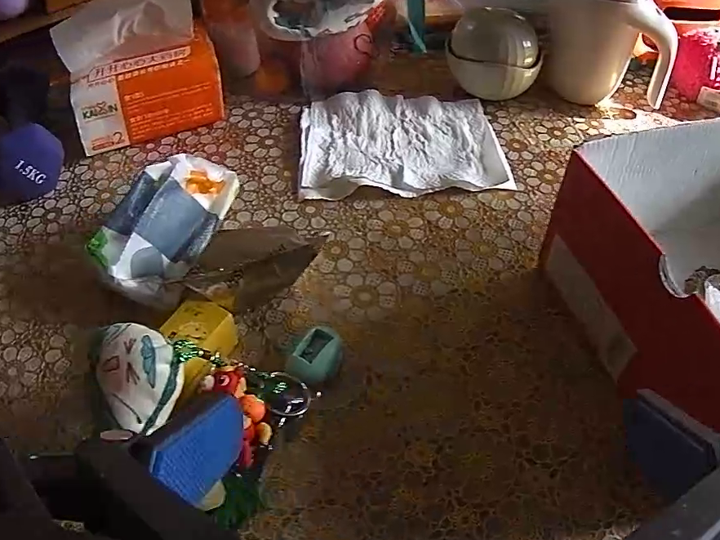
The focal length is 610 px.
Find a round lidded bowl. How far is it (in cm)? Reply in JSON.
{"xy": [494, 54], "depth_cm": 52.8}
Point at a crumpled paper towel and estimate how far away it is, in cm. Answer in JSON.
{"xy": [400, 144], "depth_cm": 51.5}
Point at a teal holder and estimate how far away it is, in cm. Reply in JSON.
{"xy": [314, 352], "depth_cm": 35.5}
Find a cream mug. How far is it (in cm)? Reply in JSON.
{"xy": [600, 42], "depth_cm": 53.7}
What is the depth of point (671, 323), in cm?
31.0
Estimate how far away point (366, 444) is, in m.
0.33
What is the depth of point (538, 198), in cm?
49.3
